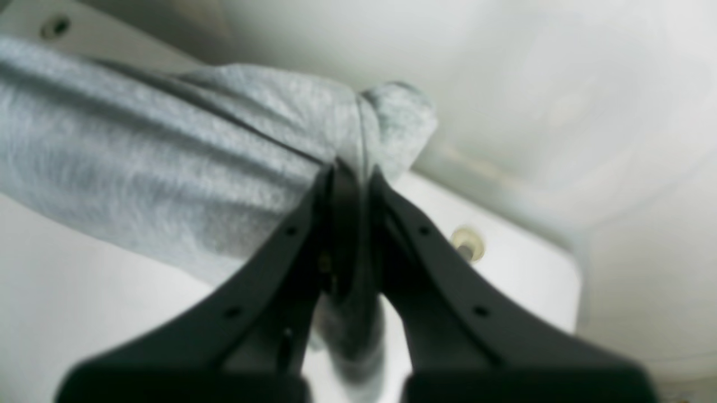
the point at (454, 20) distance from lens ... 42.9 cm
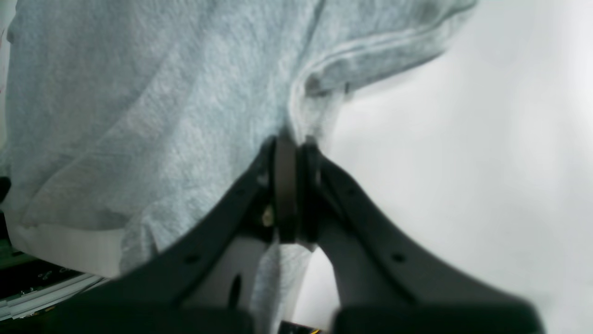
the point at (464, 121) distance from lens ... 11.0 cm
